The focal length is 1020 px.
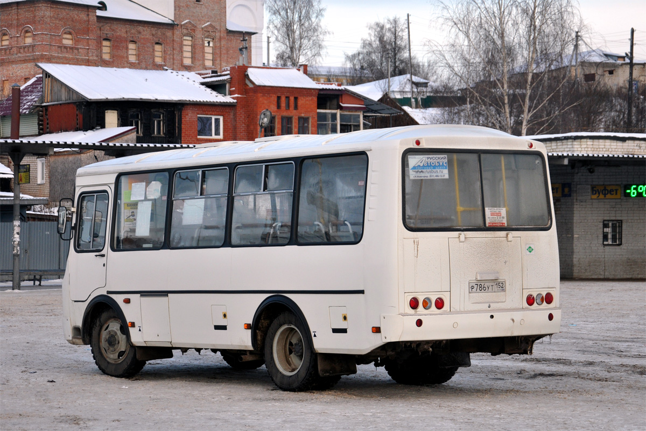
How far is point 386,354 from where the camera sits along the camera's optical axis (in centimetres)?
953

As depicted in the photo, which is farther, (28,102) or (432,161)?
(28,102)

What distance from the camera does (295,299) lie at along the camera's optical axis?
33.2 ft

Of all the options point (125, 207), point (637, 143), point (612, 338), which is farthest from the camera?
point (637, 143)

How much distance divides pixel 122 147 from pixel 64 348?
15.0 m

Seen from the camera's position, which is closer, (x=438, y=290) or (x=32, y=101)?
(x=438, y=290)

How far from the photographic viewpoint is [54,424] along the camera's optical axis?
8.44 m

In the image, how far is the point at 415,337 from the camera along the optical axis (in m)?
9.23

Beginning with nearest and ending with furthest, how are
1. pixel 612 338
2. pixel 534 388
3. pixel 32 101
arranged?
pixel 534 388 < pixel 612 338 < pixel 32 101

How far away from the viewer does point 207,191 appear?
1133 cm

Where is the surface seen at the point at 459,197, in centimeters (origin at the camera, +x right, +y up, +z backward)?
(131, 17, -981)

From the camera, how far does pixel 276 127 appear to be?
221 feet

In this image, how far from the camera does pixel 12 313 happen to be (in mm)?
21531

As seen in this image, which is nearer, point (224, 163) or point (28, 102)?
point (224, 163)

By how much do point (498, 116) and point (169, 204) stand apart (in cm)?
4384

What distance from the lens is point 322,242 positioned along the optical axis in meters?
9.95

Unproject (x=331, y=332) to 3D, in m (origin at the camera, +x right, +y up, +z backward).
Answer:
(0.08, -1.10, -9.70)

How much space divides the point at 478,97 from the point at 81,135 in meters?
24.6

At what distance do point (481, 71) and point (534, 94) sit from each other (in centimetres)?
902

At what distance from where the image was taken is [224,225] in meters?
11.0

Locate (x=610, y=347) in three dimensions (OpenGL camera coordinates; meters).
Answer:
(4.10, -1.88, -14.57)

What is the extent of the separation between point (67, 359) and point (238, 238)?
14.0ft

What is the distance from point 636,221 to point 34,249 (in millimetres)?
19190
